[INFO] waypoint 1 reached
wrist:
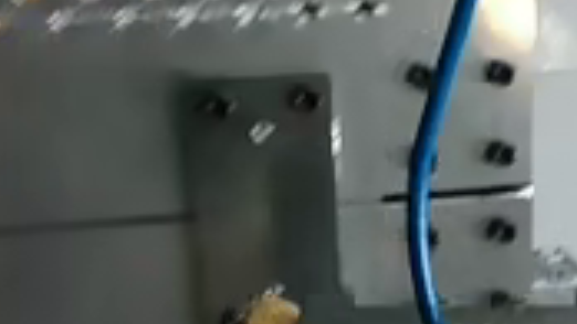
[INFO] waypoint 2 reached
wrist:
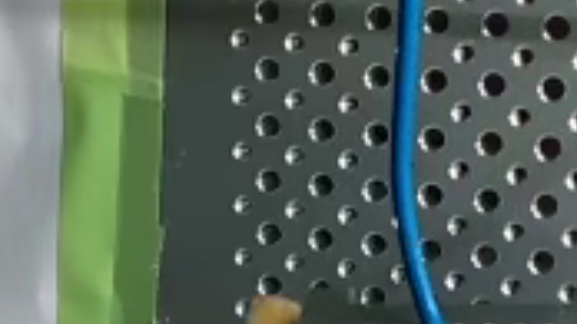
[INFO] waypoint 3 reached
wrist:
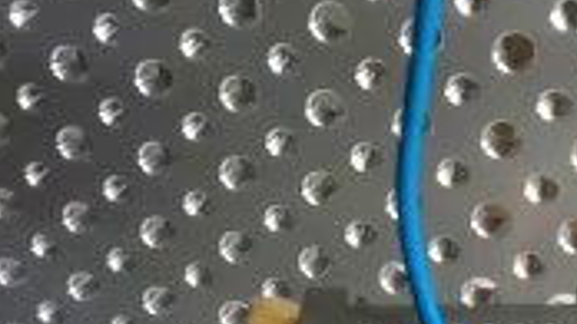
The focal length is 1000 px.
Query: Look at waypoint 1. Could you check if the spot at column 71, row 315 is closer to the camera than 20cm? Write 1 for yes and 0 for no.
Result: 0
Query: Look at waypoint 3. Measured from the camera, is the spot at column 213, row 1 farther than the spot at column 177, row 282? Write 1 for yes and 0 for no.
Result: 0
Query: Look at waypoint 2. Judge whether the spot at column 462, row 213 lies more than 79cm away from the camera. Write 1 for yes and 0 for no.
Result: 0
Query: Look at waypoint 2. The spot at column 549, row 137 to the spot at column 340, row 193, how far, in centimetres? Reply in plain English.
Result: About 7.7cm.
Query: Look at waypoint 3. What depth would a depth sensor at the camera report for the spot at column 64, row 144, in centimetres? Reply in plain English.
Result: It's roughly 24.9cm from the lens.
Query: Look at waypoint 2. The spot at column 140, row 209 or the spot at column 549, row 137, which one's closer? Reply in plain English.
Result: The spot at column 549, row 137, I think.
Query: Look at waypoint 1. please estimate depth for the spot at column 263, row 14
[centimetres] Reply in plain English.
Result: 35.1cm or so.
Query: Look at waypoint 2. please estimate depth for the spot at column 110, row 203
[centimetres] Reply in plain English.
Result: The depth is 38.9cm.
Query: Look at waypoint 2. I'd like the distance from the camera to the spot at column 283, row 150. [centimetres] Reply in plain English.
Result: I'd say 35.8cm.
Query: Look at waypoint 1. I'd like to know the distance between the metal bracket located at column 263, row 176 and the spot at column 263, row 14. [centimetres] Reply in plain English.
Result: Around 5.6cm.
